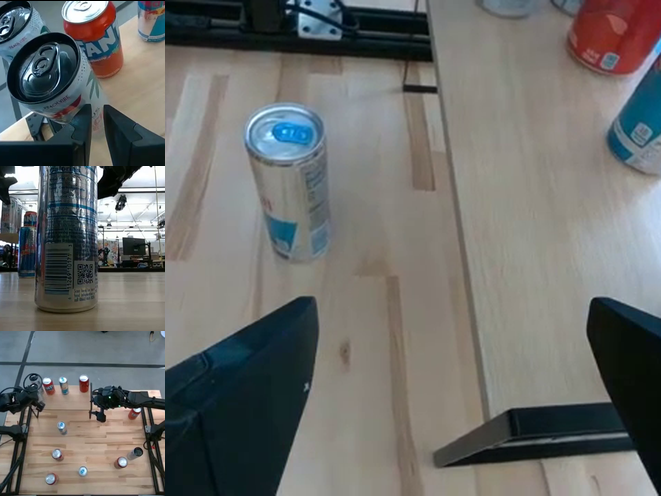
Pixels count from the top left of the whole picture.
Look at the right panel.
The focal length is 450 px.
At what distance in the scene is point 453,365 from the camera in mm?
367

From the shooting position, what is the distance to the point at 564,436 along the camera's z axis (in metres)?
0.178

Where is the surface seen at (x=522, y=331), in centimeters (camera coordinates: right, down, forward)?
(5.7, 4.3, 23.2)

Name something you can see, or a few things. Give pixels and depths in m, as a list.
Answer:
- slim blue-topped can (291,180): 0.301 m

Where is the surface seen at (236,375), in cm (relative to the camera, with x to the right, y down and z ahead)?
(-2.7, 1.9, 6.9)

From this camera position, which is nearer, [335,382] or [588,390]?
[588,390]

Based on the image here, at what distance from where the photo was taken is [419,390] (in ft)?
1.159

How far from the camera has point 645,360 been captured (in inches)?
3.30

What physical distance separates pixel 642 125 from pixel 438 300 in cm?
21.0

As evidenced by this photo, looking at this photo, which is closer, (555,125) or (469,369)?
(555,125)

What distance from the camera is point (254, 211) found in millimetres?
418

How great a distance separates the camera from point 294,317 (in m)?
0.093

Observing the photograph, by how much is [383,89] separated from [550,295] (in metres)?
0.366

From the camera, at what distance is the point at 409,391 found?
1.154 ft

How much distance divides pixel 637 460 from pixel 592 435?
0.694 ft

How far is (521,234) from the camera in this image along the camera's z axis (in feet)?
0.863

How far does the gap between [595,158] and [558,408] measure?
19.0cm

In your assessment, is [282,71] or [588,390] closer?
[588,390]
